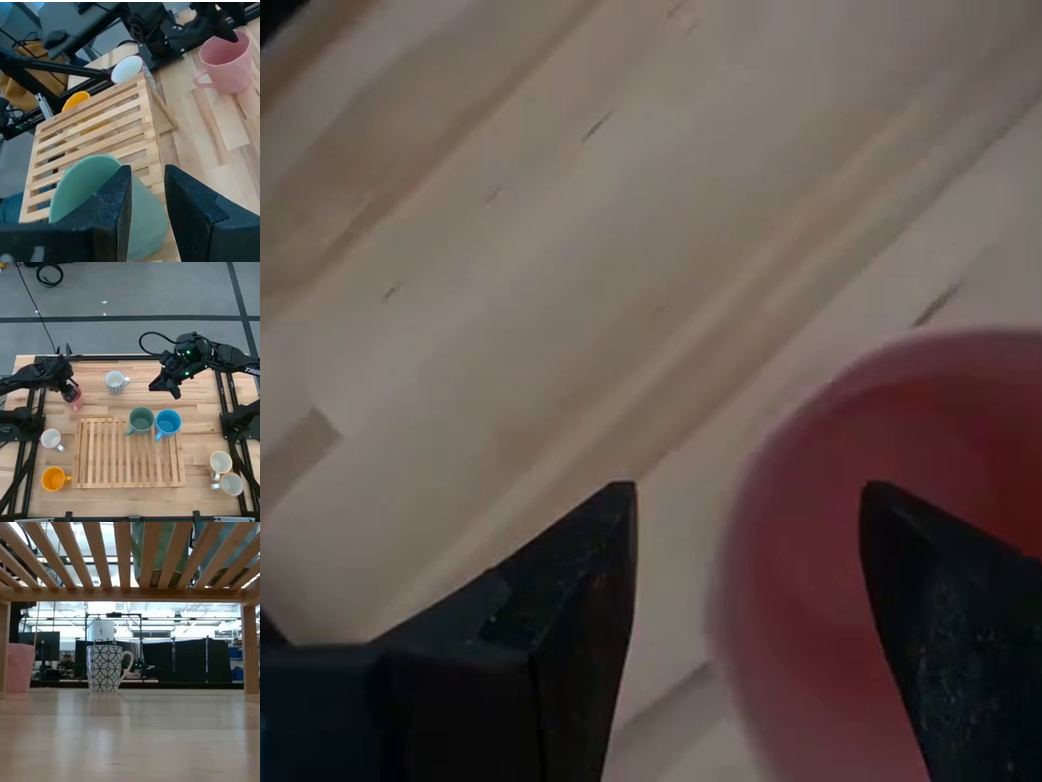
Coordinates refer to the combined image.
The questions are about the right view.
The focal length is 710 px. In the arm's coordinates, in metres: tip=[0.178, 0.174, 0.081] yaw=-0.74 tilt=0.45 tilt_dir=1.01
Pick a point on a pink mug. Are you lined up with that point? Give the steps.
Pink mug: pixel (1019, 500)
Spot straight below the gripper: (764, 497)
Error right in the image ~ 0.070 m
Error up in the image ~ -0.001 m
Image right, in the arm's axes = (cos(yaw), sin(yaw)) = (cos(-0.74), sin(-0.74)) = (0.738, -0.674)
Image up, in the arm's axes = (-sin(yaw), cos(yaw)) = (0.674, 0.738)
Move = error right * image right + error up * image up = 0.070 * (0.738, -0.674) + (-0.001) * (0.674, 0.738) = (0.051, -0.048) m
New position = tip + move = (0.178, 0.174) + (0.051, -0.048) = (0.229, 0.126) m
Distance to move = sqrt(0.051**2 + (-0.048)**2) = 0.070 m
Lined up (within 0.02 m)? 0.070 >= 0.02, so no
